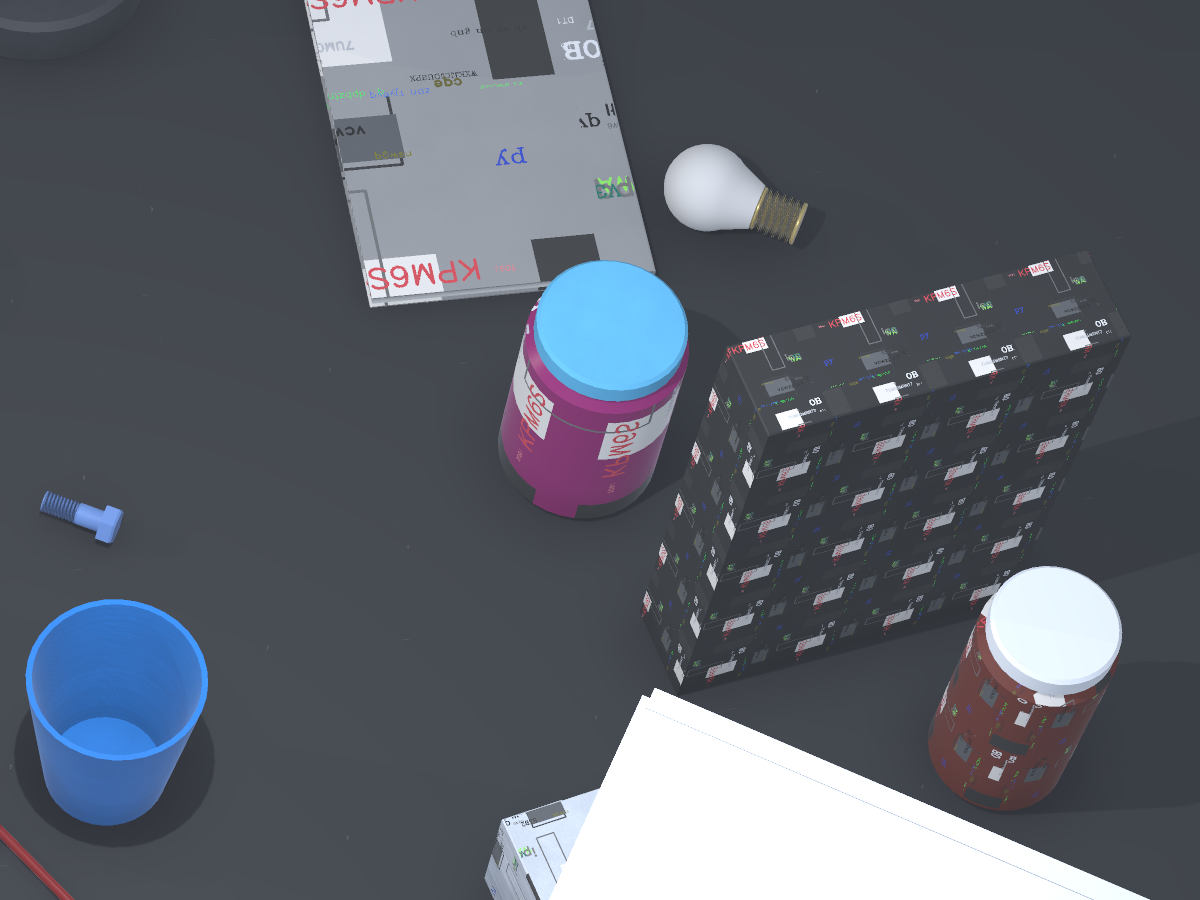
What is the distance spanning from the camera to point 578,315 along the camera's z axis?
245.1 cm

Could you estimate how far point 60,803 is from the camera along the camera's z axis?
2.408 meters

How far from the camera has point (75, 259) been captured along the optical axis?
258.4 cm

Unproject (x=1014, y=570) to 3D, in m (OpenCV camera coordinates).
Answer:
(0.224, 0.065, 2.530)

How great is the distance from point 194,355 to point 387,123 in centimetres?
18.8

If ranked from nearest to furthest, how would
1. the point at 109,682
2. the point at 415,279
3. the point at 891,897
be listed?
the point at 891,897 < the point at 109,682 < the point at 415,279

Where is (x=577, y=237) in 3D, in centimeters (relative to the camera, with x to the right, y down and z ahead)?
(-1.3, -11.9, 262.9)

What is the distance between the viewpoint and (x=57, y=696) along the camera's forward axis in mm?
2400

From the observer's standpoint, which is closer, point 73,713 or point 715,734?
point 715,734

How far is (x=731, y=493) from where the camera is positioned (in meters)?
2.339

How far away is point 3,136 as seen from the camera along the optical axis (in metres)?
2.618

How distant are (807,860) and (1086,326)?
0.467 metres

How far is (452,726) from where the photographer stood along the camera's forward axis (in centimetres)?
247.2

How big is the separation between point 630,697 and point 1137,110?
0.510 meters

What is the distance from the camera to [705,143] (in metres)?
2.687

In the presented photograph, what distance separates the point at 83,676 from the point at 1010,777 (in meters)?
0.486

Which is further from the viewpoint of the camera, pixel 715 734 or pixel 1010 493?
pixel 1010 493
